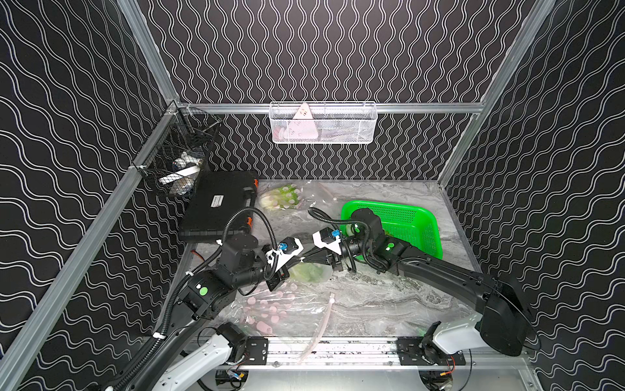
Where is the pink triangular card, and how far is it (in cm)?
(303, 125), 88.2 cm
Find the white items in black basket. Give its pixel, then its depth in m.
(186, 168), 0.767 m
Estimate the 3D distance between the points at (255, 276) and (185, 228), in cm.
56.1
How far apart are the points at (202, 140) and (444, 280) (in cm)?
91.9
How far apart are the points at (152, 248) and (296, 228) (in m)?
0.525
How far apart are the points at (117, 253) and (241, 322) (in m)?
0.417
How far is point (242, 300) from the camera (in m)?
0.859
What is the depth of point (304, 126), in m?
0.881
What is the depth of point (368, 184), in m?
1.222
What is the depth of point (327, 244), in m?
0.587
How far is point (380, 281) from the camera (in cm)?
91.1
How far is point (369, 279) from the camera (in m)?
0.914
